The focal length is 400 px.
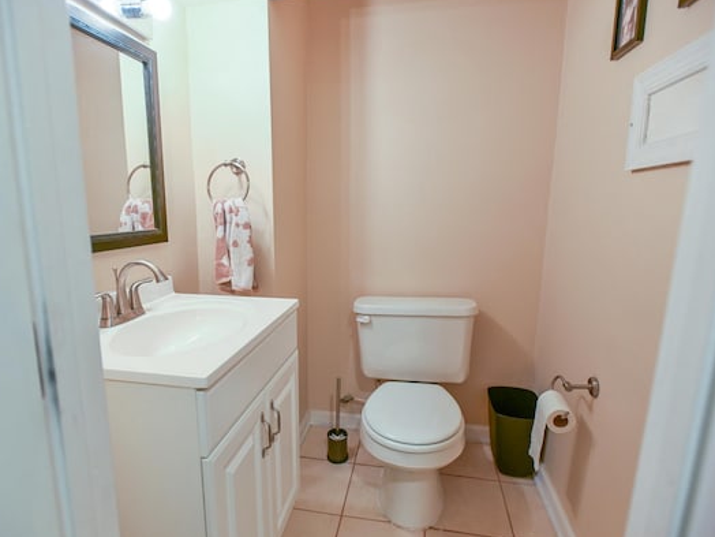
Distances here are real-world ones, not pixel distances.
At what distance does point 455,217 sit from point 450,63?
682mm

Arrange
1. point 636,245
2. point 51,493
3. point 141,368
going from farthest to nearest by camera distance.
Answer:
1. point 636,245
2. point 141,368
3. point 51,493

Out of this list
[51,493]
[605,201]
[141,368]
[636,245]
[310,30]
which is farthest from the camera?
[310,30]

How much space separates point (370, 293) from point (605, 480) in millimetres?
1144

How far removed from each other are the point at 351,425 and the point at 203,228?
129 centimetres

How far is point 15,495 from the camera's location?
0.39 m

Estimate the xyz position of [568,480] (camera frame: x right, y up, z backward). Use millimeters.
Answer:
(763, -774, -1500)

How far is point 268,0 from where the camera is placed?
1.47 meters

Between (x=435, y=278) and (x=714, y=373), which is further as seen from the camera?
(x=435, y=278)

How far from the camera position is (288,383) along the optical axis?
1319mm

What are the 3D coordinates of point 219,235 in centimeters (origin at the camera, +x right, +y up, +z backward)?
(-53, 12, -149)

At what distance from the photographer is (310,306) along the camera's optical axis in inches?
81.4

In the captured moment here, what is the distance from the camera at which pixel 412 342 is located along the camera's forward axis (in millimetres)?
1801

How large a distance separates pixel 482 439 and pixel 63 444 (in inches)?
81.2

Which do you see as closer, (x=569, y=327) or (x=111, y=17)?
(x=111, y=17)

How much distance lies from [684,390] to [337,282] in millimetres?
1666

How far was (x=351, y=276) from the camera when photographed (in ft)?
6.60

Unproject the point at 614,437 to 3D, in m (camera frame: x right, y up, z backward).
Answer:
(0.72, -0.48, -1.17)

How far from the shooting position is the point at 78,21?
1.04m

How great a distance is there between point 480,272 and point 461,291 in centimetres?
13

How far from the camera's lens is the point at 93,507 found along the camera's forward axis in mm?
435

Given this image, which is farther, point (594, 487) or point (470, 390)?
point (470, 390)

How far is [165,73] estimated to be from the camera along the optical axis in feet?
4.62
